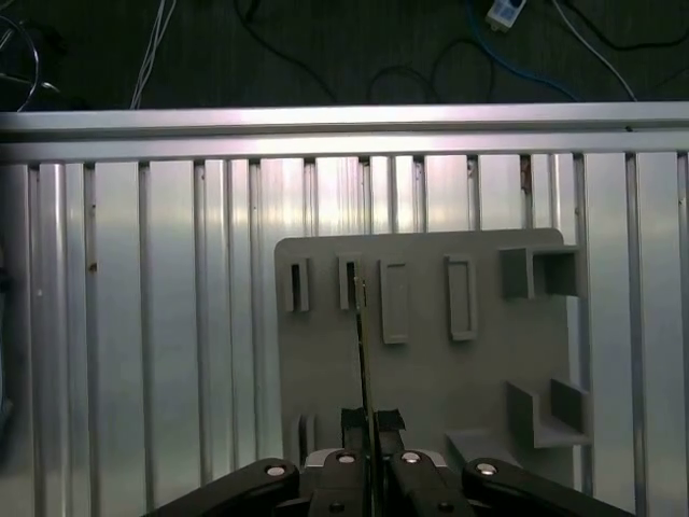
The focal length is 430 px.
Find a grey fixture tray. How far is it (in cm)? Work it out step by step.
Position in the image: (467, 311)
Edges: (281, 365), (568, 355)
Size in pixels = sqrt((568 - 281)^2 + (365 - 355)^2) = 287 px
Physical size ≈ 20.5 cm
Distance from the camera = focal length * physical size / size in pixels = 430 * 20.5 / 287 = 30.7 cm
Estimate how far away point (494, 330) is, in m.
0.301
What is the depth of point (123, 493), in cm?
30.4
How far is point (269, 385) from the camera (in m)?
0.307
